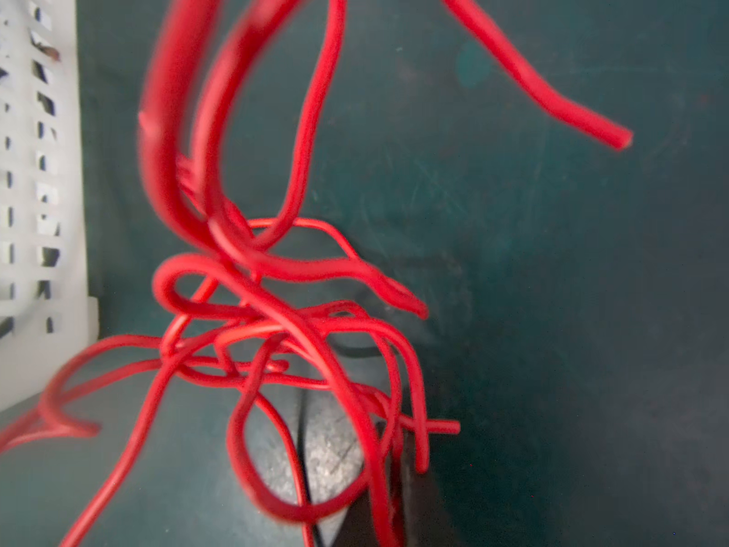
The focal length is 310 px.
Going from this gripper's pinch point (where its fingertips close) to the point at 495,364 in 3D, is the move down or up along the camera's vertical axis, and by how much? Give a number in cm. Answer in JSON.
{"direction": "up", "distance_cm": 2.1}

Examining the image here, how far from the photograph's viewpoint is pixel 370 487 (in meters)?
0.069

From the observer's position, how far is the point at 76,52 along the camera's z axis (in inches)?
5.84

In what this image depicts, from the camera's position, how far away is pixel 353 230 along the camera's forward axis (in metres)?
0.108

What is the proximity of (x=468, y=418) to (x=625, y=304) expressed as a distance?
56mm

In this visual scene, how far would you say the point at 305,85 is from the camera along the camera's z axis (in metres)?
0.115

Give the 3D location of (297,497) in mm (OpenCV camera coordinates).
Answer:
(-22, 72, 111)

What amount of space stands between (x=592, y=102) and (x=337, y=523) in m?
0.151

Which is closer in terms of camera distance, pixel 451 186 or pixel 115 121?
pixel 451 186

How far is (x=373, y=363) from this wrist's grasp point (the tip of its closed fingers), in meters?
0.022

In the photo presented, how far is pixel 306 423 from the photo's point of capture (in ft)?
0.364

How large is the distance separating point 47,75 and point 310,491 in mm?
180

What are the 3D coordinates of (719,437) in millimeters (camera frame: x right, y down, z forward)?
(95, 41, 74)

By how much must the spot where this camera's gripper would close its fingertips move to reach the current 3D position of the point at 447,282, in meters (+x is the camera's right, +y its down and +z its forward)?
(0.018, -0.045, 0.002)

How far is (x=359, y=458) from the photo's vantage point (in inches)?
4.12

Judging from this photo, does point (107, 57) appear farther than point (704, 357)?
Yes

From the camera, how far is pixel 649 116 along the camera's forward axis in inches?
3.17

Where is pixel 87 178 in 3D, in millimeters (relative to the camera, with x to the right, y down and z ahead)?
(-118, -39, 144)

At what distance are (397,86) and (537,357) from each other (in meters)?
0.095

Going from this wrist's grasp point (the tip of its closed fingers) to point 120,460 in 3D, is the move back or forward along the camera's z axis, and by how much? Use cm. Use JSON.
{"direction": "forward", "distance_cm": 3.8}

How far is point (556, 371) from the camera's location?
87 millimetres

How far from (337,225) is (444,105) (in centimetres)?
5.2

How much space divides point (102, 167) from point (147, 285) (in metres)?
0.054

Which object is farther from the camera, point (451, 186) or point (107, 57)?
point (107, 57)

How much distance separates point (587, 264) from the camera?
8.5 cm
